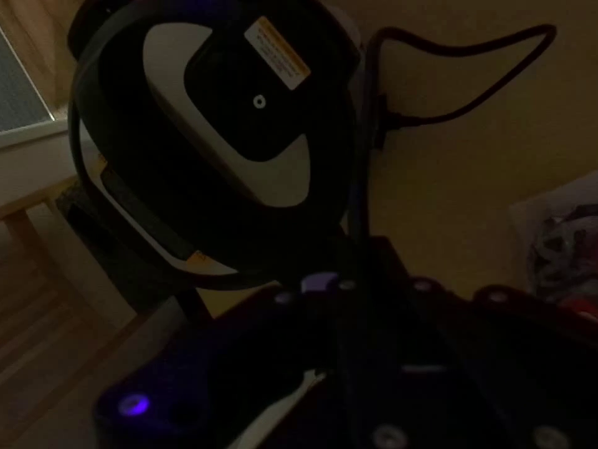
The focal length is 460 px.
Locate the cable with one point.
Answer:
[368,143]

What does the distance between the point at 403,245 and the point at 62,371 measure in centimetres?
89.2

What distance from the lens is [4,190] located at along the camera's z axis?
1164 millimetres

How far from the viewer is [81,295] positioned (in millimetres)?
1196

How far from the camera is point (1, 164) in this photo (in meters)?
1.201

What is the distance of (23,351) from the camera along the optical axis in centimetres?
103.3

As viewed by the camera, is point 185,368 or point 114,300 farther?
point 114,300

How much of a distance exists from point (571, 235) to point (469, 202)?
0.376 ft

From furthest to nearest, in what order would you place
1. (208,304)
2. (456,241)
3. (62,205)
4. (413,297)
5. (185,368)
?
(62,205)
(208,304)
(456,241)
(413,297)
(185,368)

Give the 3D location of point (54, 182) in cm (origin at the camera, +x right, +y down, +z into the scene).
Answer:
(-72.0, -12.4, 131.7)

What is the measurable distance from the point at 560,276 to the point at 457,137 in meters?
0.200

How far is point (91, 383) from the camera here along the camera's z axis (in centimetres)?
110.2

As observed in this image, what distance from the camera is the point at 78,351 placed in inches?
44.10

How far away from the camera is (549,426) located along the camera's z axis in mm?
72

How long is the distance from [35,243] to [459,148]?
1.062 m

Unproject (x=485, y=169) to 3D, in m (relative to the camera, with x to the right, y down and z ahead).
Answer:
(0.224, -0.066, 0.560)

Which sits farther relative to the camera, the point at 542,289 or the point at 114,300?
the point at 114,300

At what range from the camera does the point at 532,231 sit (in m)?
0.561
